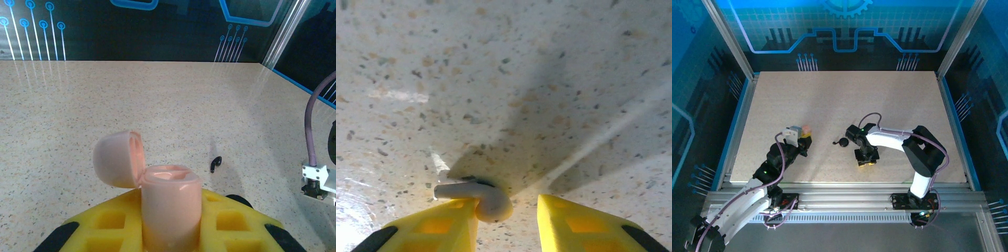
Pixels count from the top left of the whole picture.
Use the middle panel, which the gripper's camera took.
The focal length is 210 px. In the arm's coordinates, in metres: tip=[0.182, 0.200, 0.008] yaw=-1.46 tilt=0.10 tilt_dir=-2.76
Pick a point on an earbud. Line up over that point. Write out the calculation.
Earbud: at (488, 201)
Going straight down, the gripper lands at: (507, 204)
Gap right in the picture ≈ -0.008 m
Gap up in the picture ≈ 0.009 m
Picture right, in the arm's axes = (cos(yaw), sin(yaw)) = (cos(-1.46), sin(-1.46)) = (0.111, -0.994)
Picture up, in the arm's axes = (-sin(yaw), cos(yaw)) = (0.994, 0.111)
Move = gap right × picture right + gap up × picture up = -0.008 × (0.111, -0.994) + 0.009 × (0.994, 0.111) = (0.008, 0.009) m
New position = tip + move = (0.182, 0.200) + (0.008, 0.009) = (0.190, 0.209) m
Length of the move = √(0.008² + 0.009²) = 0.012 m
Lined up before moving (within 0.02 m)? 0.012 < 0.02, so yes
